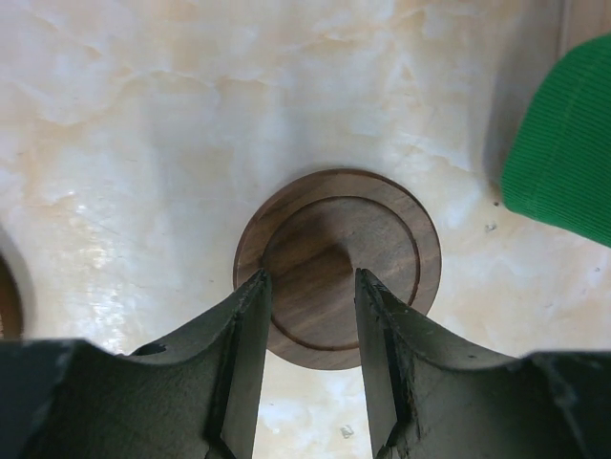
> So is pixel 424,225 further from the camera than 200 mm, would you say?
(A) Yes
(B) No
B
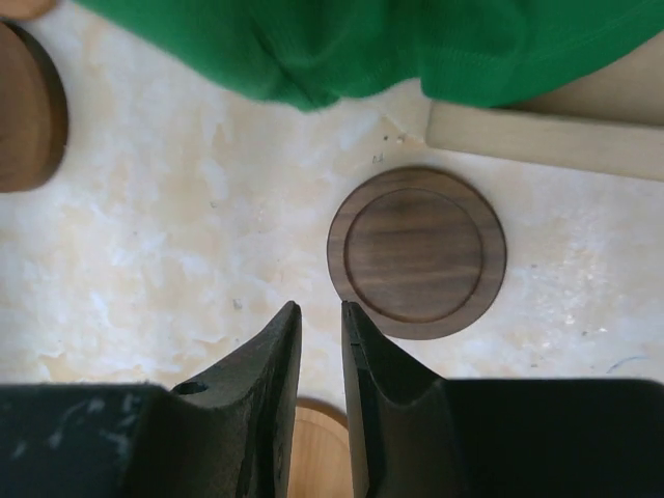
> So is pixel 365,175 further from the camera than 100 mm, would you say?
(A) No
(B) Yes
B
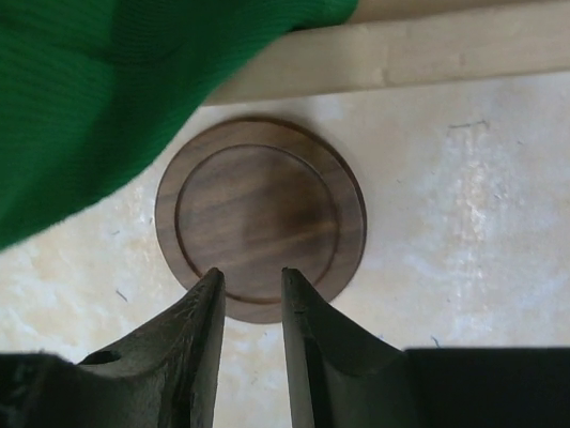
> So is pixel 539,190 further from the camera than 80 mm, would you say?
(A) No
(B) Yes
B
